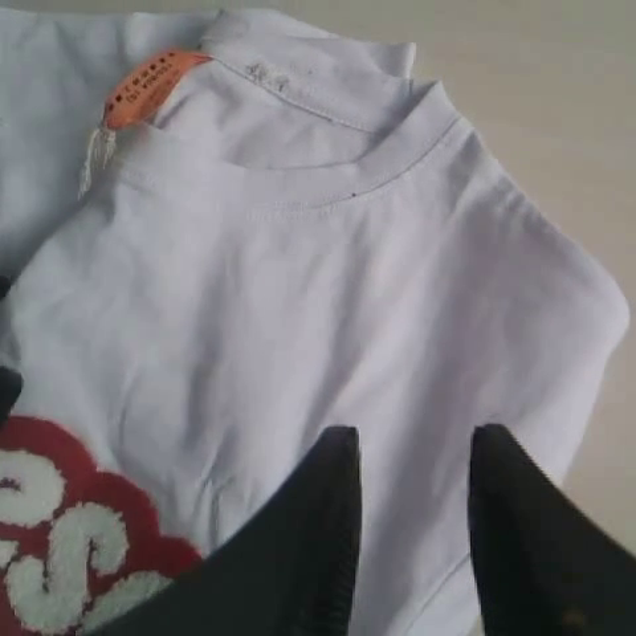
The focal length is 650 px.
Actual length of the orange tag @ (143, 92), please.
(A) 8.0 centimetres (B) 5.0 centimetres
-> B
